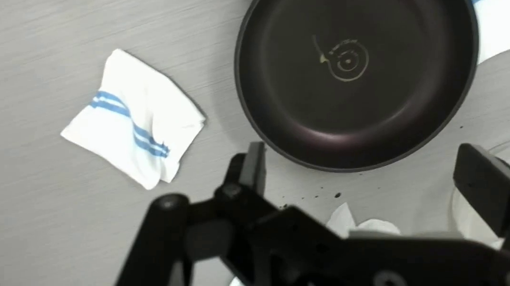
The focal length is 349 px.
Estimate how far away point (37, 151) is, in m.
0.513
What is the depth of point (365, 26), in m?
0.462
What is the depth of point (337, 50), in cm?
47.4
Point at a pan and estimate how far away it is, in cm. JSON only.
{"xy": [359, 100], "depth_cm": 49.9}
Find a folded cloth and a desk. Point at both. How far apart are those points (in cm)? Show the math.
Folded cloth: at (141, 120), depth ≈ 46.3 cm
Desk: at (60, 210), depth ≈ 56.3 cm
Offset in the image plane ≈ 22.9 cm
Depth offset = 56.3 − 46.3 = 10.0 cm
Distance = √(offset in the image plane² + depth offset²) = √(22.9² + 10.0²) = 25.0 cm
